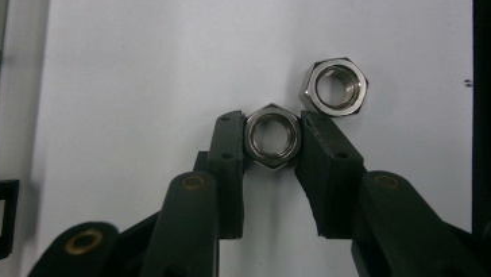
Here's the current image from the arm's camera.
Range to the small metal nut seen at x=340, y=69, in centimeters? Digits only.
10.5
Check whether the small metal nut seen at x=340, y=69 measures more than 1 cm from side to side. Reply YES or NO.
YES
